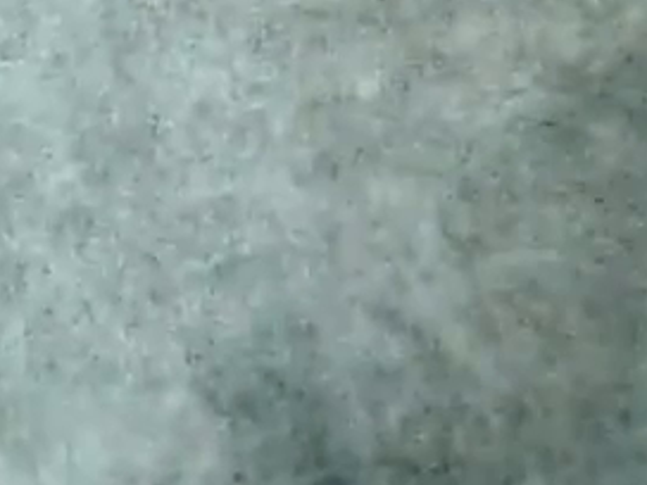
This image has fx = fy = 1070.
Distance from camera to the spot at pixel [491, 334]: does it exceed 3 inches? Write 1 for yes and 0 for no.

1

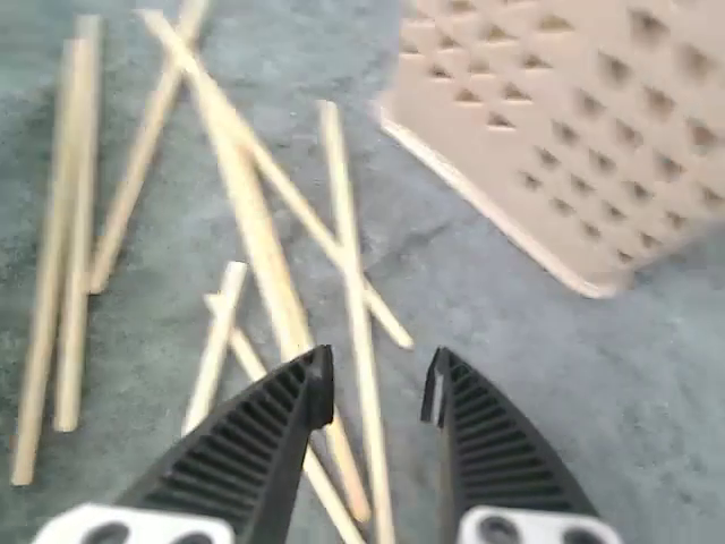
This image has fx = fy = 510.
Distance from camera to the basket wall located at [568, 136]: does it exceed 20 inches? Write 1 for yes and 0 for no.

0

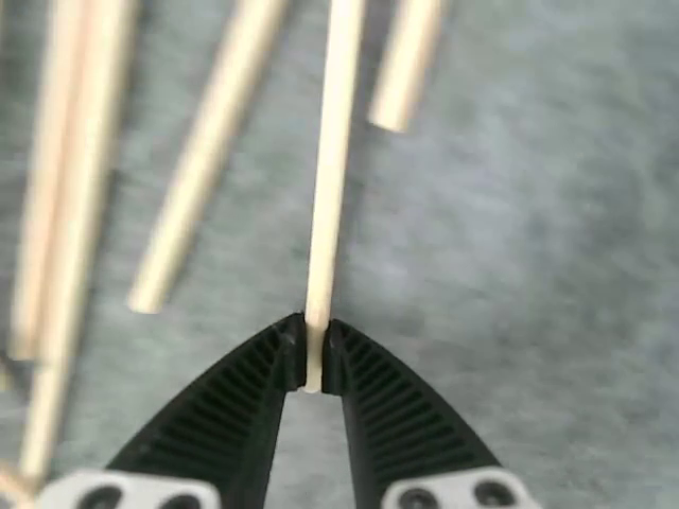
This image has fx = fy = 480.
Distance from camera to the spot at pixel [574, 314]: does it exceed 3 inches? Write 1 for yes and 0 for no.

1

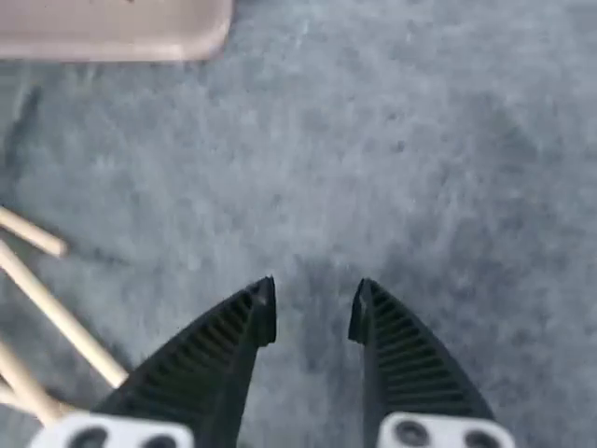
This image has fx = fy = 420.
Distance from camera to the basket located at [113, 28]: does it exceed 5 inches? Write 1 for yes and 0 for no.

1

